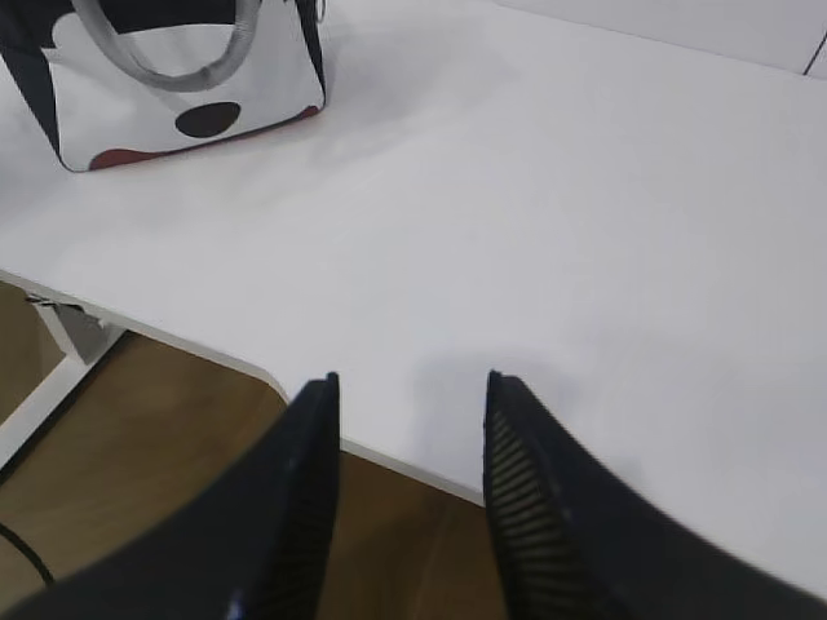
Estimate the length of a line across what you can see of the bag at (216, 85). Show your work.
Real size ≈ 23.4 cm
Endpoints: (18, 85), (323, 85)
Apparent size = 323 - 18 = 305 px
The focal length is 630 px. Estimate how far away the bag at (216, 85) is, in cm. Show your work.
Distance from the camera = focal length * real size / apparent size = 630 * 23.4 / 305 = 48.3 cm
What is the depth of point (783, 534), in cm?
35.6
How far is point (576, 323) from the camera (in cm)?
44.6
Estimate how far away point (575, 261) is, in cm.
48.5
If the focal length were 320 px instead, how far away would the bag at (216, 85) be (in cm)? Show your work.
Distance from the camera = focal length * real size / apparent size = 320 * 23.4 / 305 = 24.6 cm
